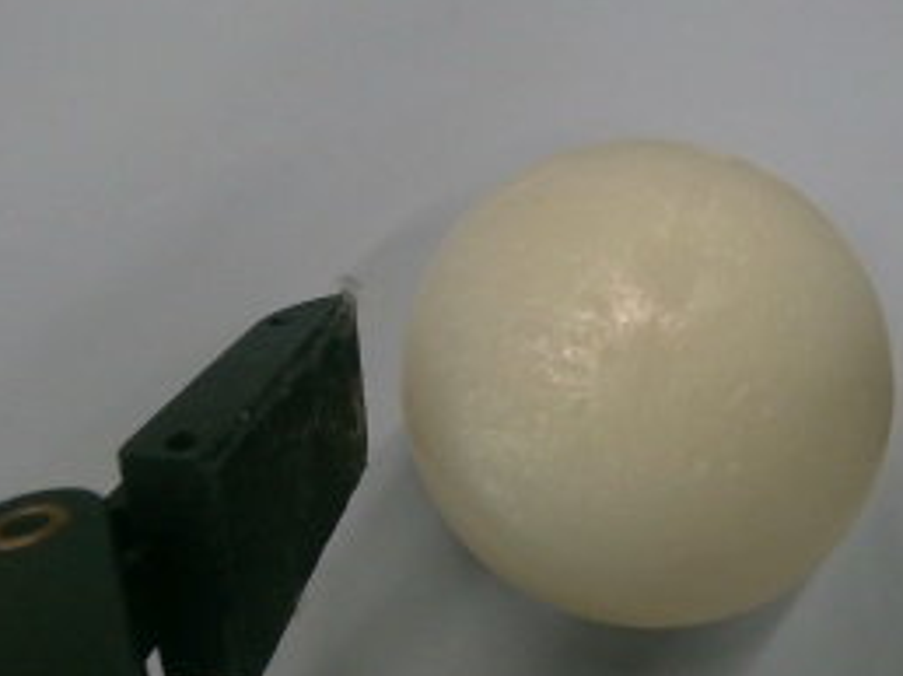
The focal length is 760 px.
How wide must the gripper open to fit around the round cream soap bar? 63 mm
Tell me how far into the scene the round cream soap bar sits, measured from the camera. 93 mm
